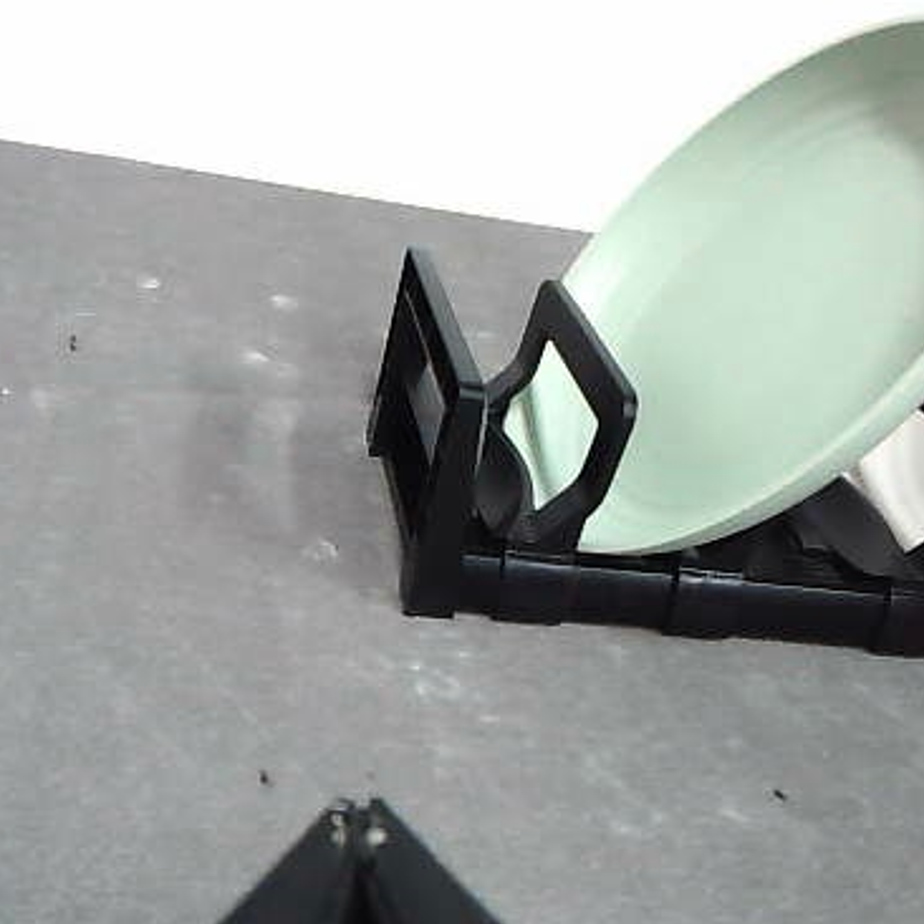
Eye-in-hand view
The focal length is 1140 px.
distance from fingertips to the rack at column 680, row 594 (cm): 27
